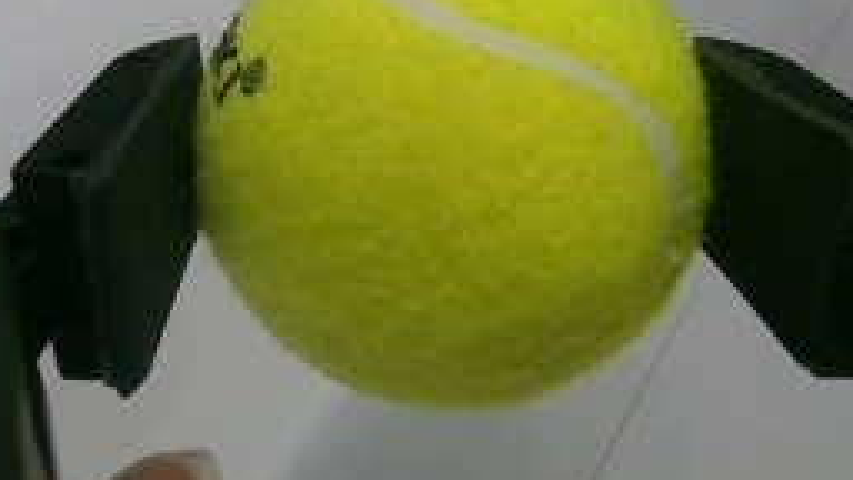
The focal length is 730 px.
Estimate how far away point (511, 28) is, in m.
0.08
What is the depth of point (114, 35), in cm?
25.6
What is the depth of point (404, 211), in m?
0.08
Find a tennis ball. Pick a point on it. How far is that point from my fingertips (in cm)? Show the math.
Where the fingertips would meet: at (428, 119), depth ≈ 10.8 cm
Tennis ball: at (451, 141), depth ≈ 8.0 cm
Forward = object depth − fingertip depth = 8.0 − 10.8 = -2.8 cm
Right of the fingertips ≈ 0.1 cm
Down from the fingertips ≈ 0.4 cm
Total distance = √(forward² + right² + down²) = √((-2.8)² + 0.1² + 0.4²) = 2.8 cm
